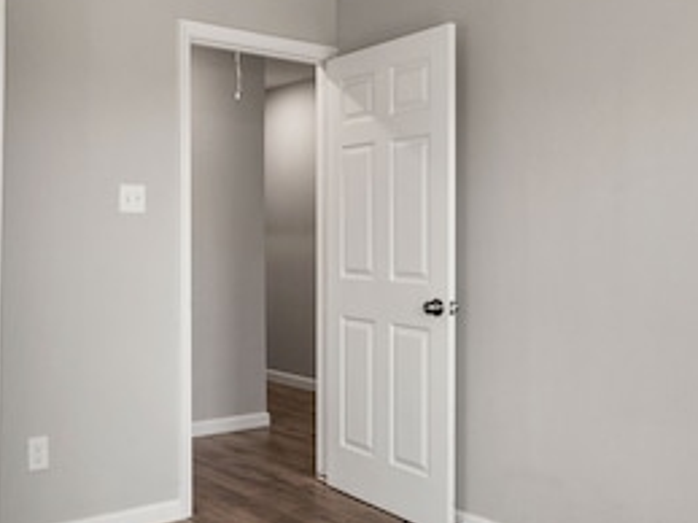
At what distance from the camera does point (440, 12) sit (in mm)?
3689

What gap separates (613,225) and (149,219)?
1.81m

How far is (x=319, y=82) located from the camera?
4.17m

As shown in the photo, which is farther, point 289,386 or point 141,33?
point 289,386

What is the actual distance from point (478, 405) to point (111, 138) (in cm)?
188

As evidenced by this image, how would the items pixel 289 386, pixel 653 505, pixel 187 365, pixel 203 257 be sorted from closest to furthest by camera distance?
pixel 653 505 → pixel 187 365 → pixel 203 257 → pixel 289 386

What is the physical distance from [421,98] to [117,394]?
5.88 feet

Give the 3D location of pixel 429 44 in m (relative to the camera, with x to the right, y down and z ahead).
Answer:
(0.31, -0.91, 3.51)

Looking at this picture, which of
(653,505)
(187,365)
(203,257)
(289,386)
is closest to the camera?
(653,505)

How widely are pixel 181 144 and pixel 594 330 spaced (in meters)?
1.80

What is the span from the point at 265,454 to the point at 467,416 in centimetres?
150

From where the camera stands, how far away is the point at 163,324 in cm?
351

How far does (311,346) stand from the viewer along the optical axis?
21.5 feet

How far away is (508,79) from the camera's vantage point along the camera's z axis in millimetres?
3461

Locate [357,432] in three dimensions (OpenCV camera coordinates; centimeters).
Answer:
(1, 80, 396)

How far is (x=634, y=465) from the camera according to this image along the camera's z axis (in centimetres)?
309

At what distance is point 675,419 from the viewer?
2.99m

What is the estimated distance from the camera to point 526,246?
3417 millimetres

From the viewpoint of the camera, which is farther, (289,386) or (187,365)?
(289,386)

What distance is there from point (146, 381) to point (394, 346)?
1099mm

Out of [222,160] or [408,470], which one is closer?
[408,470]

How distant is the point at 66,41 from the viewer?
3153 mm

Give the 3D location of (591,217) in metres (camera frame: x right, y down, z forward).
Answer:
(0.86, -0.17, 3.21)
